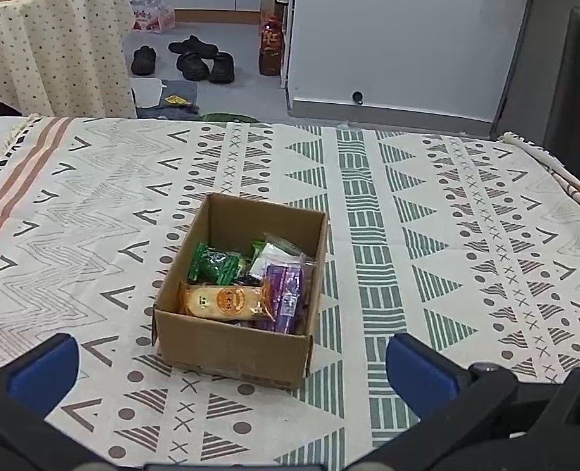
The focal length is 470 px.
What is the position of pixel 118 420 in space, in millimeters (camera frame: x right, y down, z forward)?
(-171, 192, 435)

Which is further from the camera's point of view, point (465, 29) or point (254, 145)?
point (465, 29)

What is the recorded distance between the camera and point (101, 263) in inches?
23.41

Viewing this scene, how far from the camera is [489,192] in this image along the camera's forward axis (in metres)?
0.802

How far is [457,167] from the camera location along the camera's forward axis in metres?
0.857

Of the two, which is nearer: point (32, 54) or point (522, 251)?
point (522, 251)

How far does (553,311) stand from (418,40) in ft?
4.688

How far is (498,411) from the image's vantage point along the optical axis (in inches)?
3.27

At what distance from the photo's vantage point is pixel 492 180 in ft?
2.723

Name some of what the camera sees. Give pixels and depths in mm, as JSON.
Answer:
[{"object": "patterned blanket", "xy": [460, 246], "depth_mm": 695}, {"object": "yellow-orange cracker pack", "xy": [229, 303], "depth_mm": 481}, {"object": "purple pack", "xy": [286, 294], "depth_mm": 504}, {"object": "green pack", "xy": [214, 263], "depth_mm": 526}, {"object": "cardboard box", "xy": [239, 347], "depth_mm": 437}]

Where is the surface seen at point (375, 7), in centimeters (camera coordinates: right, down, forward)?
(35.0, -86.7, 164.6)

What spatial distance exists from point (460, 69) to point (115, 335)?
176.7 cm

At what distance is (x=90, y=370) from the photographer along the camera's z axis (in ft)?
1.544

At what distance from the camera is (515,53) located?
5.600ft

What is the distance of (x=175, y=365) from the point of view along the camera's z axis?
1.621 feet

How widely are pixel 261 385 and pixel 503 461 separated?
450mm

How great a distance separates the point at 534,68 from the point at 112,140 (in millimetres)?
1585

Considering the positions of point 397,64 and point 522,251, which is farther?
point 397,64
